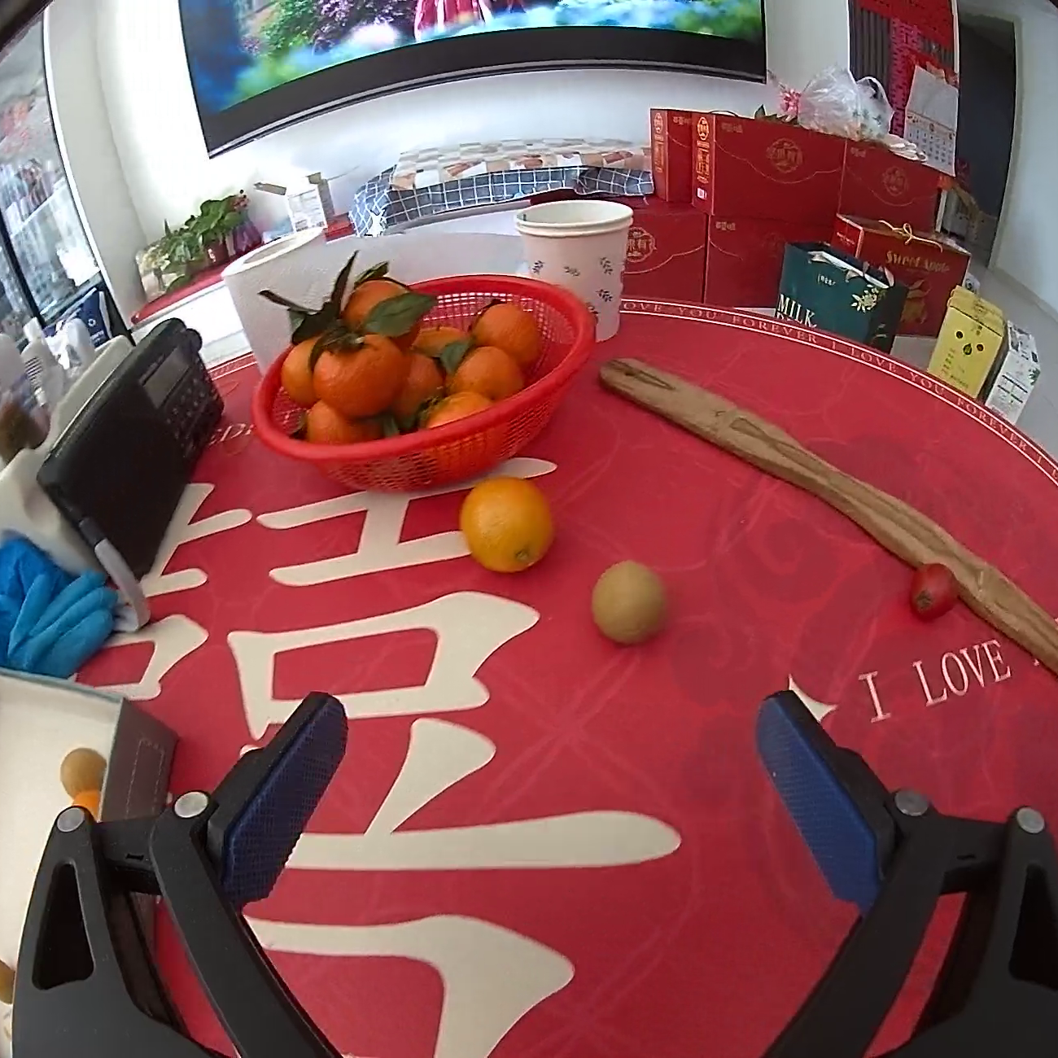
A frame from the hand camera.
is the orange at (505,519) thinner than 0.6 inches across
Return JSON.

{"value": false}

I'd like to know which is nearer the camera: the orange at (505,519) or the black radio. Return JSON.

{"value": "orange"}

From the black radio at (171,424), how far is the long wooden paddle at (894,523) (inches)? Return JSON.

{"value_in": 15.2}

